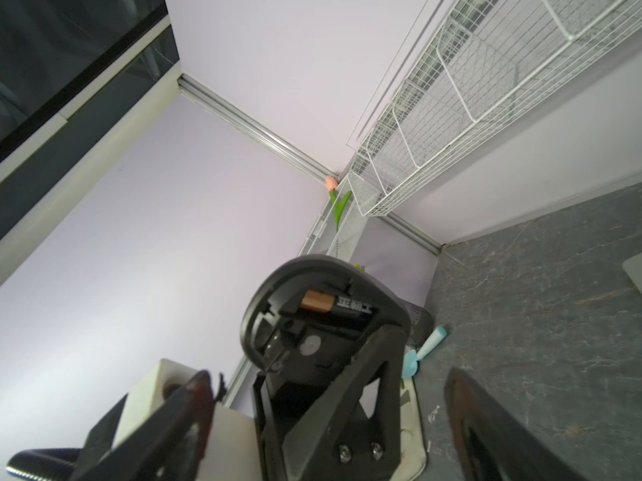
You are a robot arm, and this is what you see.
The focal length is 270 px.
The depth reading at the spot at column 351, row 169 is 72.4cm.
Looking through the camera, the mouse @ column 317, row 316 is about 12.3cm away.
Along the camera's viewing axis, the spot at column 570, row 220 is 48.5cm out.
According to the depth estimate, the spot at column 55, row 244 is 64.5cm from the camera.
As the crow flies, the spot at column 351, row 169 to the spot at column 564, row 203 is 46.1cm.
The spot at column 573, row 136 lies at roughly 43.5cm from the camera.
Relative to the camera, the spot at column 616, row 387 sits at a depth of 32.4cm.
